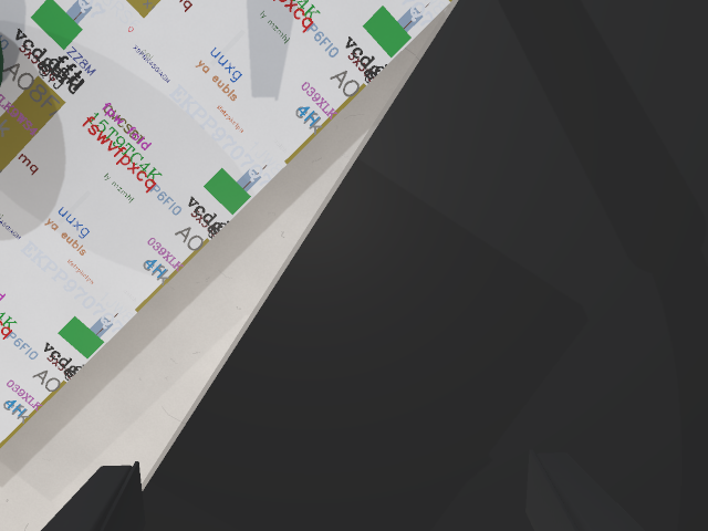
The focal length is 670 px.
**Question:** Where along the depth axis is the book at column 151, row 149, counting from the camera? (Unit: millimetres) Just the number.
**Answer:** 224

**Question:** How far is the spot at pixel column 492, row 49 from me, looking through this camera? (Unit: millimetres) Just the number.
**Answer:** 993

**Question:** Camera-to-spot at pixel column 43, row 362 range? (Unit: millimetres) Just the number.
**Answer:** 240

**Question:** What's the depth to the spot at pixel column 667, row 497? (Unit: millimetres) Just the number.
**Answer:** 1178

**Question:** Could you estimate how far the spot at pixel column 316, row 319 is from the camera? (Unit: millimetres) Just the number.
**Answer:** 1079

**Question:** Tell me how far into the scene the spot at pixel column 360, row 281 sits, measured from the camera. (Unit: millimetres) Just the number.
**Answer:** 1067

